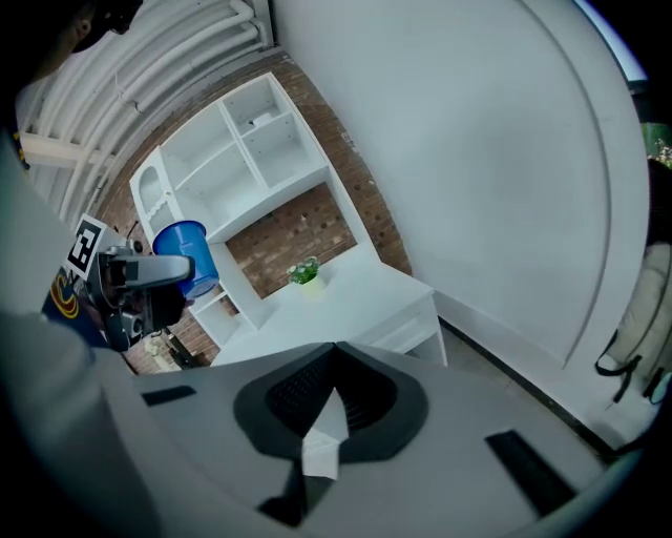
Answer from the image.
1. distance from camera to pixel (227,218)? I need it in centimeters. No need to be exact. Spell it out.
eighty-two centimetres
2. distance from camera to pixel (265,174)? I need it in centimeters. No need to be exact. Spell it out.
eighty centimetres
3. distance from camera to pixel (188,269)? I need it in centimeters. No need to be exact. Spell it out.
thirteen centimetres
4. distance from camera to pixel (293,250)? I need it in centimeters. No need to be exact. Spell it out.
one hundred centimetres
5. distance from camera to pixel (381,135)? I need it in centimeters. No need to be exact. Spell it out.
sixty-four centimetres
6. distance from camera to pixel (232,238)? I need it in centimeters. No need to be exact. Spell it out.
ninety-two centimetres
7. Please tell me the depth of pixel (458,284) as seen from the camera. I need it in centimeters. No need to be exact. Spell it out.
seventy-three centimetres
